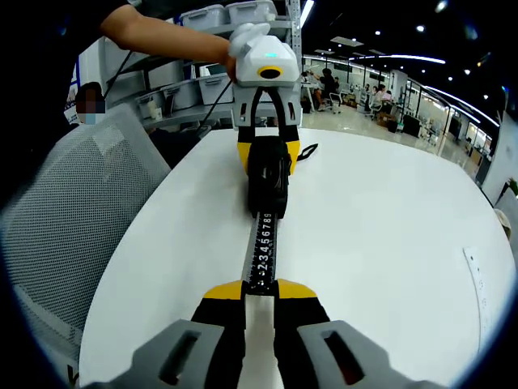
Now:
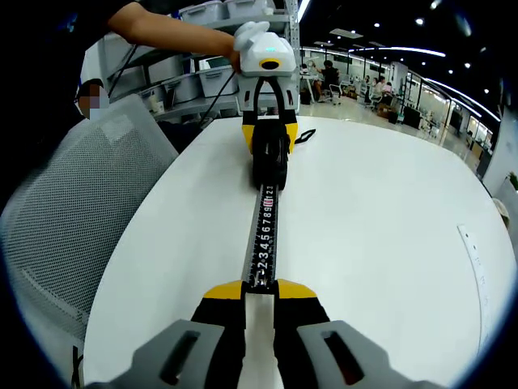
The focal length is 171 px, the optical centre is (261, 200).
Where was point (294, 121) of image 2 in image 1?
[296, 138]
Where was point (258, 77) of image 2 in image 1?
[256, 87]
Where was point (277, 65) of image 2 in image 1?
[278, 73]
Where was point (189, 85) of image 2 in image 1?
[189, 92]
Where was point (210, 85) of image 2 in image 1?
[209, 92]
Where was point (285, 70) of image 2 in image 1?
[287, 79]
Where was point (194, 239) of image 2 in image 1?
[185, 266]
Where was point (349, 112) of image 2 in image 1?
[348, 121]
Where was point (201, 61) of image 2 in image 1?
[201, 68]
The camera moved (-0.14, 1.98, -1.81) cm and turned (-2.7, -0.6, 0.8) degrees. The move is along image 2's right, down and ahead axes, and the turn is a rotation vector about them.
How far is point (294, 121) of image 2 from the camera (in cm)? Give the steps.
Match in image 1: (296, 138)
Lens distortion: too large to triangulate
Estimated depth ≈ 23.9 cm
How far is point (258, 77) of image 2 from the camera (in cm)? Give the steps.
Match in image 1: (256, 87)
Lens distortion: too large to triangulate
Estimated depth ≈ 20.7 cm
